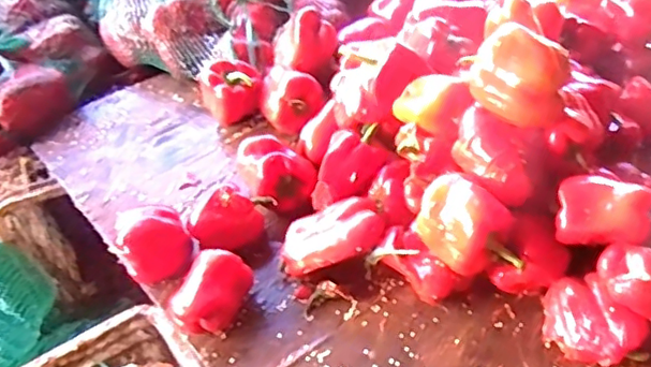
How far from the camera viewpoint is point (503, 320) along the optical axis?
683mm

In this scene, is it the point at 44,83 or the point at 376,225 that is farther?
the point at 44,83

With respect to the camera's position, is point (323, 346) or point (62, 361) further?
point (62, 361)

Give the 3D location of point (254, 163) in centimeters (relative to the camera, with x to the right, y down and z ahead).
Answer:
(-8.4, -2.4, 82.8)

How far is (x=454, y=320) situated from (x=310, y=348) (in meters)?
0.167

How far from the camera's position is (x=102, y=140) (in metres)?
1.017

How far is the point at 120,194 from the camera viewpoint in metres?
0.916

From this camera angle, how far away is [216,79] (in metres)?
0.936

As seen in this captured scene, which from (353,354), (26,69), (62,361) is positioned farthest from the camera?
(26,69)

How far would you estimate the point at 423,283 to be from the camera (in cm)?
66.0

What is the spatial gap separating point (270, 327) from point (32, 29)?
2.336 feet

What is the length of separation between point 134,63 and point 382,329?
0.671 meters

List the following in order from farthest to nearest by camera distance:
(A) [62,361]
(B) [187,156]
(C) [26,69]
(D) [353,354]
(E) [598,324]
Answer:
(C) [26,69]
(B) [187,156]
(A) [62,361]
(D) [353,354]
(E) [598,324]

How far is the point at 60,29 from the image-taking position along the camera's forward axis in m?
1.169

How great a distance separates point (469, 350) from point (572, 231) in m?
0.179

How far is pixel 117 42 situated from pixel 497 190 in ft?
2.454

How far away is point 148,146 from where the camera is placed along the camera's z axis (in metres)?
0.989

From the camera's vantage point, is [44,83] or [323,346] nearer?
[323,346]

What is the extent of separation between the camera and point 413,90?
0.765m

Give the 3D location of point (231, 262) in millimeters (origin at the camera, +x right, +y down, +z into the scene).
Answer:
(-100, 90, 718)

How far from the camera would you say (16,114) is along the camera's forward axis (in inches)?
41.92

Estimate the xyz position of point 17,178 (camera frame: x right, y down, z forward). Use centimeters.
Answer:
(-43.3, -0.2, 101.3)

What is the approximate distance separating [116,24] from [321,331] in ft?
2.238
